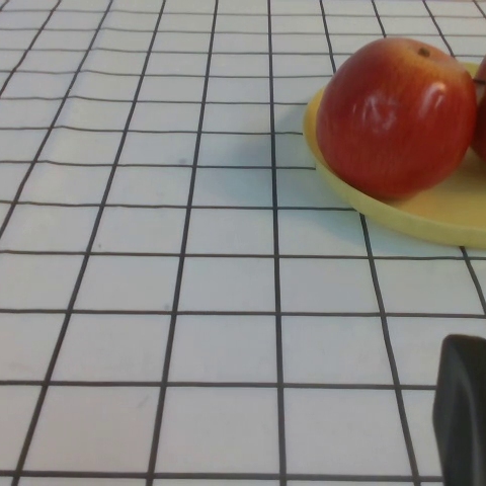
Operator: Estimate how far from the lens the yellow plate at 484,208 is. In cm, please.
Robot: 33.9 centimeters
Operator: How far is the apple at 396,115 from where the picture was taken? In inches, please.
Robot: 11.6 inches
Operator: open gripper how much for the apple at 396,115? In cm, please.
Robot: 7.9 centimeters
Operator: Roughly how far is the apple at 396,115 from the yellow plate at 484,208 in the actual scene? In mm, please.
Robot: 85 millimeters
